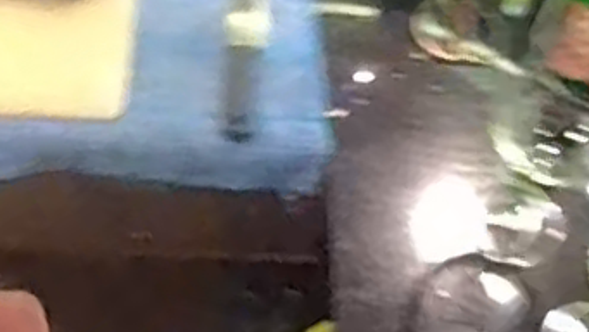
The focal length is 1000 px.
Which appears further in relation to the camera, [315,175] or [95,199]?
[95,199]

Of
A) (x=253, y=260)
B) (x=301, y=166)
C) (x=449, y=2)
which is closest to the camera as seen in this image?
(x=301, y=166)

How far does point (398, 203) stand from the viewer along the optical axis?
2.851ft

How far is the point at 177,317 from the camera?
1108 mm

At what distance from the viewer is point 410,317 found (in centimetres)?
83.0

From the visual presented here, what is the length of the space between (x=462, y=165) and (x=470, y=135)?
29mm

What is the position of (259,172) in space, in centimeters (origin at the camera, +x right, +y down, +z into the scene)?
(-3.1, 0.5, 89.2)

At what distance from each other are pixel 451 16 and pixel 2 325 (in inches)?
27.23

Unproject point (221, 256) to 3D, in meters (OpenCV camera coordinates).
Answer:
(-0.080, 0.099, 1.105)

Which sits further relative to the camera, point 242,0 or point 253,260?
point 253,260

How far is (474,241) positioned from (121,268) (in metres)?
0.397

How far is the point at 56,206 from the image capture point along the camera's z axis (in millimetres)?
1065

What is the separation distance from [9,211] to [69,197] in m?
0.065

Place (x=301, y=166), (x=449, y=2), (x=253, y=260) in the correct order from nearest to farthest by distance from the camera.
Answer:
(x=301, y=166), (x=449, y=2), (x=253, y=260)

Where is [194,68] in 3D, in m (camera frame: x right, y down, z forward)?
(-0.092, -0.090, 0.915)

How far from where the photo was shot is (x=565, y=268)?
835mm

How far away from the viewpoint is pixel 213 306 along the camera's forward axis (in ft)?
3.663

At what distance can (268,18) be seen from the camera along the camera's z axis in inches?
37.52

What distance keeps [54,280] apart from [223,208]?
19.6cm

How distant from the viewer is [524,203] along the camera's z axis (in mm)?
896

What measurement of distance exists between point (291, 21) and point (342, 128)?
0.120m

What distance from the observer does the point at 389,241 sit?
0.854 m

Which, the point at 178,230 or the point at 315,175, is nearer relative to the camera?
the point at 315,175
